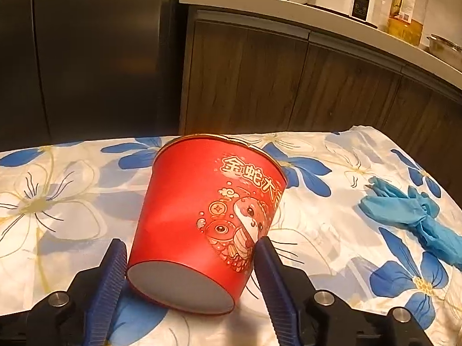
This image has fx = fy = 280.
[request] Sweeping across the image from its left edge, which of the red paper cup or the blue glove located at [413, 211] would the gripper draw level with first?
a. the red paper cup
b. the blue glove
[reply] a
[request] Once the image is turned upside down by a half-turn rotation, is the red paper cup on the left or right of the blue glove?
a. right
b. left
[reply] a
[request] With one ping from a sonar on the camera, would it pick up the echo off the red paper cup before the one off the blue glove?
a. no
b. yes
[reply] b
